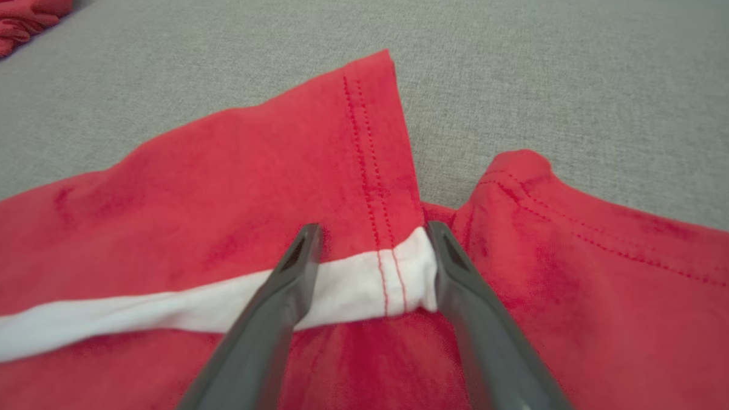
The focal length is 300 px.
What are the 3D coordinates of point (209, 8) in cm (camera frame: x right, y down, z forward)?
(-13.8, -17.5, 25.9)

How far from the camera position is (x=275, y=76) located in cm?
19.3

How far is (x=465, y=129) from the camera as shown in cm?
15.4

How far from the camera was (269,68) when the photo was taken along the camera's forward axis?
0.20 meters

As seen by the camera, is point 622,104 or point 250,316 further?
point 622,104

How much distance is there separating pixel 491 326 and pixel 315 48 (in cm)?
20.2

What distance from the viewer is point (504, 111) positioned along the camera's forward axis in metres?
0.16

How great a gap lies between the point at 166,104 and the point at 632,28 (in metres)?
0.32

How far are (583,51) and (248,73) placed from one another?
213 millimetres

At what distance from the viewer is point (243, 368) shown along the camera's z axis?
0.06 metres

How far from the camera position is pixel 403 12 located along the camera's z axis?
0.732ft

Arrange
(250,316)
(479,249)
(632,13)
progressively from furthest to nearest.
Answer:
(632,13) > (479,249) > (250,316)

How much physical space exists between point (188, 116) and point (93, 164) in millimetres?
62

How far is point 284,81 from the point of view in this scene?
18.9cm

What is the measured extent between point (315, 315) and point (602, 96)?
0.603ft

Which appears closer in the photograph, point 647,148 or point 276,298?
point 276,298

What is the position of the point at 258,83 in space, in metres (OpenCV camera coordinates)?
(-0.068, -0.078, 0.190)

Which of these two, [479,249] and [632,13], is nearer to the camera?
[479,249]

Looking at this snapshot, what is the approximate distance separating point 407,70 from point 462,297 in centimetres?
14.9

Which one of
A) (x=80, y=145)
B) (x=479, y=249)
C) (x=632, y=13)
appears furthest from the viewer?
(x=632, y=13)

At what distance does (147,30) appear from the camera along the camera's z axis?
250mm

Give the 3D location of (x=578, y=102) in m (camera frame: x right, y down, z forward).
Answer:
(0.114, -0.054, 0.158)

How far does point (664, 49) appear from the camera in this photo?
180mm
